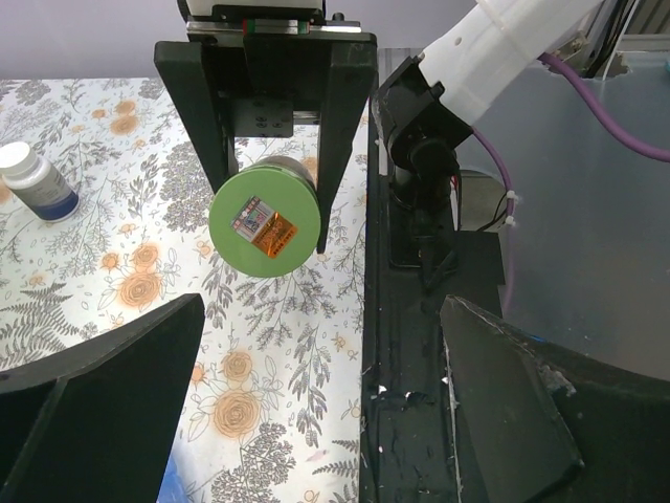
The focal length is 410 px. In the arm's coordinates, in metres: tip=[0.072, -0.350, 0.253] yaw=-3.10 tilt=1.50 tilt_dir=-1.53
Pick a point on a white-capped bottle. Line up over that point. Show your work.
White-capped bottle: pixel (31, 177)
Going straight down, the gripper lands at: (338, 440)
Error right in the picture ≈ -0.322 m
Error up in the picture ≈ 0.246 m
Picture right, in the arm's axes = (cos(yaw), sin(yaw)) = (cos(-3.10), sin(-3.10)) = (-0.999, -0.042)
Picture up, in the arm's axes = (-sin(yaw), cos(yaw)) = (0.042, -0.999)
Move = error right × picture right + error up × picture up = -0.322 × (-0.999, -0.042) + 0.246 × (0.042, -0.999) = (0.332, -0.232) m
Target = tip + move = (0.072, -0.350) + (0.332, -0.232) = (0.404, -0.582) m
Length of the move = √(0.332² + (-0.232)²) = 0.405 m
Lined up already (within 0.02 m)? 0.405 ≥ 0.02, so no
